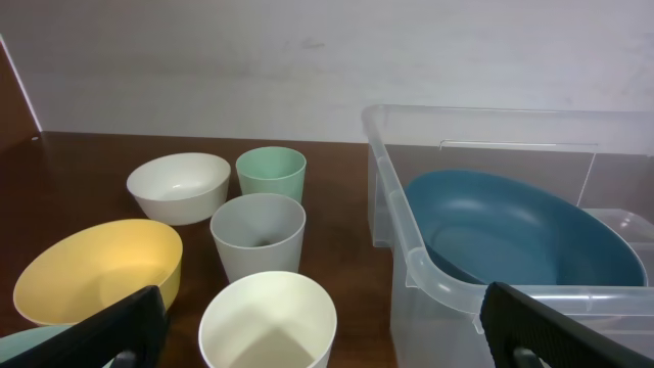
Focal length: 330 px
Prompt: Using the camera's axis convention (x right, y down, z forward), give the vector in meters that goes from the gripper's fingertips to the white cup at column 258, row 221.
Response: [-0.065, 0.001, 0.217]

